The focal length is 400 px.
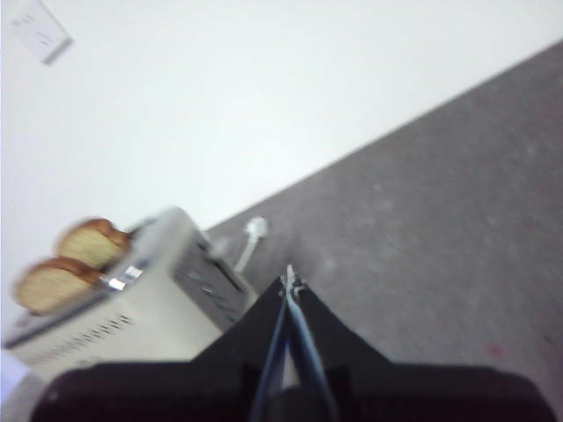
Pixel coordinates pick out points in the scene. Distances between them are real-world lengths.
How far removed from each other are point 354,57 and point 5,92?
2.478 ft

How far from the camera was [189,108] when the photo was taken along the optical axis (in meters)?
0.833

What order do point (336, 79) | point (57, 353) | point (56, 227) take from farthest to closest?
point (56, 227) > point (336, 79) > point (57, 353)

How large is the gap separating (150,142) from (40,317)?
1.757 ft

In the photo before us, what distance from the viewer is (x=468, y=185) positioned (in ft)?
1.622

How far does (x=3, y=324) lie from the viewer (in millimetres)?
1265

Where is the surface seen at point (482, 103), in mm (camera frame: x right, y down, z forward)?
(316, -174, 650)

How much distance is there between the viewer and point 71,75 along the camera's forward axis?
2.733 ft

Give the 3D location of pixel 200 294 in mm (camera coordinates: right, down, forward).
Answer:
(-94, 91, 422)

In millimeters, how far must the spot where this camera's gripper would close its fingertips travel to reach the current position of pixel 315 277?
400

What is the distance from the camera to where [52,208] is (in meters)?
1.020

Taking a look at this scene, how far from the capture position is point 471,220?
1.444 feet

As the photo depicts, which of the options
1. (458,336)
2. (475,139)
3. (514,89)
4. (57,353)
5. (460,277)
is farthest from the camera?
(514,89)

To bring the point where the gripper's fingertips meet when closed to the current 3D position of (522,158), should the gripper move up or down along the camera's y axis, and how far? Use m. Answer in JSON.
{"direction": "up", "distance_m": 0.087}

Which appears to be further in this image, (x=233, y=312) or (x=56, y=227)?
(x=56, y=227)

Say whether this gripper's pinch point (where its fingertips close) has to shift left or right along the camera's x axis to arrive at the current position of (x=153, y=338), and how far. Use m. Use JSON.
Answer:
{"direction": "left", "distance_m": 0.135}

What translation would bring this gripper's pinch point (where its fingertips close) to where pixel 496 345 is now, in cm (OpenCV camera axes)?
(16.2, 8.0, 17.6)

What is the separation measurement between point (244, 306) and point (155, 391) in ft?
1.429

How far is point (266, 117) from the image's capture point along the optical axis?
813 mm

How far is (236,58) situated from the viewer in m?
0.766

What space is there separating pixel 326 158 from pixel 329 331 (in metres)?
0.759

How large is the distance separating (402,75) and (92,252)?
589mm

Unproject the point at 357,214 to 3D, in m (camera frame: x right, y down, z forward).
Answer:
(0.103, 0.008, 0.594)

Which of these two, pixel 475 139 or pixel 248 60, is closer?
pixel 475 139

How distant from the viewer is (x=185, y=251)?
0.428m

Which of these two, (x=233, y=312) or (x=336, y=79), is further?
(x=336, y=79)

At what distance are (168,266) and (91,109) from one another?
624 mm
